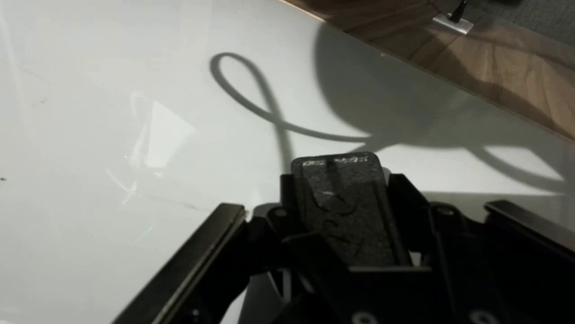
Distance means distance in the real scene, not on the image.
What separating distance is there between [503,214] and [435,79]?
15.97 inches

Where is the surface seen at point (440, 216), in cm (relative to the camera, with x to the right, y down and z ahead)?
(5.7, 2.0, 12.2)

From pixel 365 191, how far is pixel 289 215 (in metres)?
0.053

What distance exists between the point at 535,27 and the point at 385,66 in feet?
3.193

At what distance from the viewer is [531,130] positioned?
44.0 cm

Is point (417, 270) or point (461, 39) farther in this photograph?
point (461, 39)

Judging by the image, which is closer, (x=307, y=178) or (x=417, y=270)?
(x=417, y=270)

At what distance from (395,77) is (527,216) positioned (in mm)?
379

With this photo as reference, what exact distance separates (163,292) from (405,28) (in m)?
0.668

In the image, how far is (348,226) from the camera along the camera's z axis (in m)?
0.148

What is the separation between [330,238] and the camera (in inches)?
5.69

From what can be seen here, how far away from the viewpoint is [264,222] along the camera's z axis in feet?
0.403

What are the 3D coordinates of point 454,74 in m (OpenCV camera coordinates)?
(0.256, -0.133, 0.503)

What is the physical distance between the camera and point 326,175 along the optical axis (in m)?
0.166

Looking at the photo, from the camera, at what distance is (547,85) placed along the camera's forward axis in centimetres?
59.3

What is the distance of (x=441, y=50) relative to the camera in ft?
1.903

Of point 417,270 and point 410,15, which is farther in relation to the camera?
point 410,15

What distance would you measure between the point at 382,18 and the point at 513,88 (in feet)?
0.856

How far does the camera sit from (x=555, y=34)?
1074 millimetres

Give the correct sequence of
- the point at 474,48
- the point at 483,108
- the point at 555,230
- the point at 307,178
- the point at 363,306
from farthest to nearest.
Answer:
1. the point at 474,48
2. the point at 483,108
3. the point at 307,178
4. the point at 555,230
5. the point at 363,306

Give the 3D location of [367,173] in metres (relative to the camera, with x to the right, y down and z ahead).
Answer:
(0.041, 0.005, 0.166)

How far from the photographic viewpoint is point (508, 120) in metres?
0.445

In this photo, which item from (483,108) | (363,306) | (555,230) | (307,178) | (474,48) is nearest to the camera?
(363,306)
